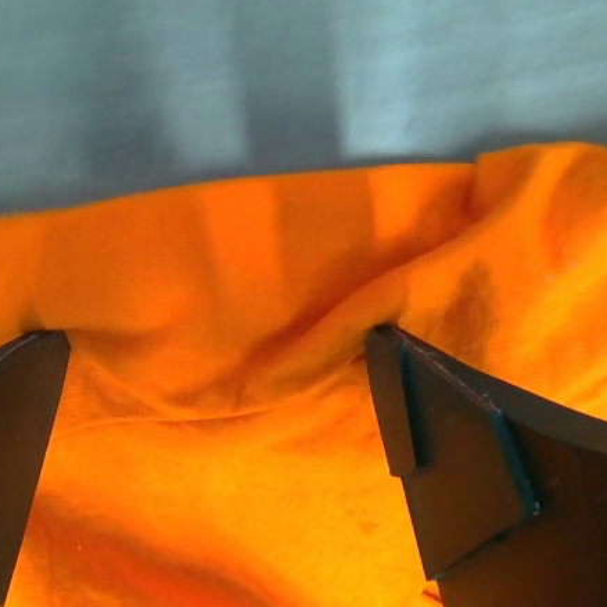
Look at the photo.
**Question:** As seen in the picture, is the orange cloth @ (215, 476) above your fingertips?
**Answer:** No.

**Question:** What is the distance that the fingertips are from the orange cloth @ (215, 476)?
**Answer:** I'd put it at 39 mm.

